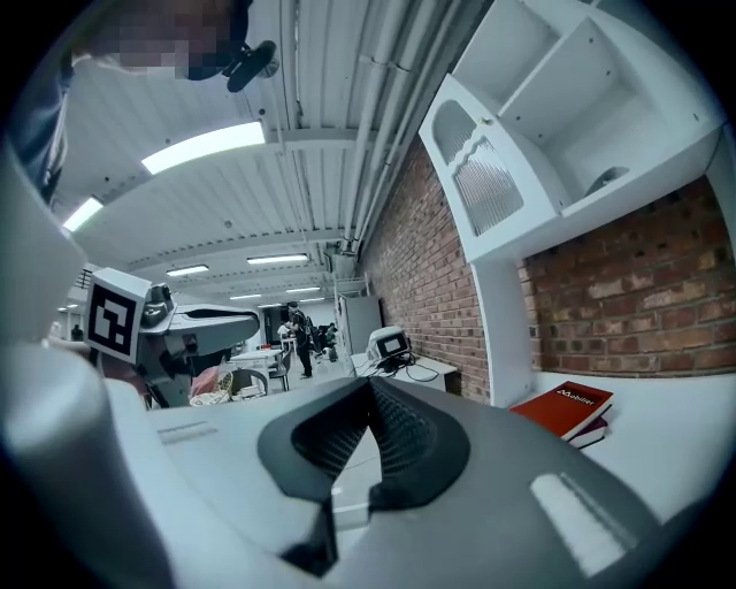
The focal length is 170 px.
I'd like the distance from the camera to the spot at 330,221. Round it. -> 2.8 meters
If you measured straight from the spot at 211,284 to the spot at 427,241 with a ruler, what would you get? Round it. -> 4.7 meters
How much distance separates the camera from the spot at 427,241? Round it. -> 1.2 meters
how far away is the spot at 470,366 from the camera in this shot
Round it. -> 0.9 meters
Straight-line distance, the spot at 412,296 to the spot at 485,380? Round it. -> 0.9 meters
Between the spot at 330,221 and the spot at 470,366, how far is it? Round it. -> 2.9 meters
